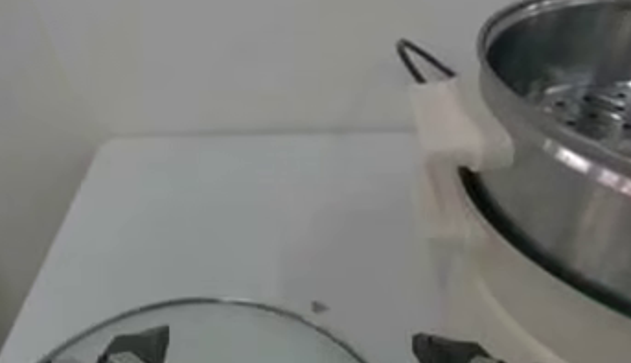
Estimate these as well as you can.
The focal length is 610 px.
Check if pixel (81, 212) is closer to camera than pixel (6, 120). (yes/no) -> yes
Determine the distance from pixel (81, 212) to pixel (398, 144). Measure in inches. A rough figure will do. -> around 14 inches
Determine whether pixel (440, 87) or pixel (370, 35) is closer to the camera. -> pixel (440, 87)
